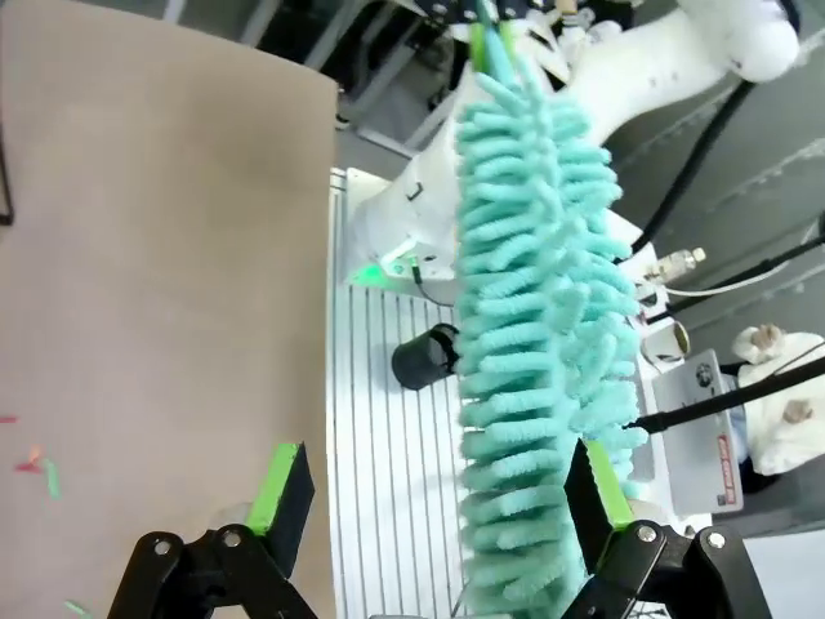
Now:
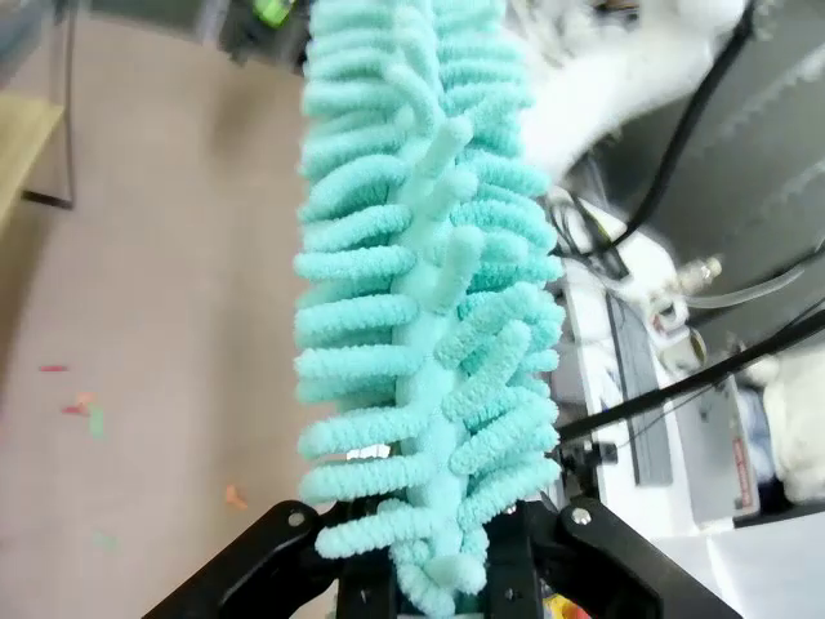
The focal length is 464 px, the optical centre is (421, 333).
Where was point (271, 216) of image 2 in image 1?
[233, 212]
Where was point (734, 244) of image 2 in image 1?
[707, 224]
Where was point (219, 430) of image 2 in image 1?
[191, 473]
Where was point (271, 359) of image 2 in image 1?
[241, 384]
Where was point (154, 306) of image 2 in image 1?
[105, 333]
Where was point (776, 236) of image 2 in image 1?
[750, 214]
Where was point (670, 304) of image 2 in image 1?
[653, 291]
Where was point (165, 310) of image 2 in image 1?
[119, 336]
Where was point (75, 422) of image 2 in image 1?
[30, 480]
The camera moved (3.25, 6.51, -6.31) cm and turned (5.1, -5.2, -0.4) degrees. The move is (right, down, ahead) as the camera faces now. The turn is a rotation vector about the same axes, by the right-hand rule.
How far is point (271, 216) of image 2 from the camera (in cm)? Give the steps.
Same point in image 1: (233, 212)
Lens distortion: too large to triangulate
Depth ~ 63.3 cm
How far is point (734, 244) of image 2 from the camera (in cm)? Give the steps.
Same point in image 1: (707, 224)
Lens distortion: too large to triangulate
Depth ~ 202.1 cm
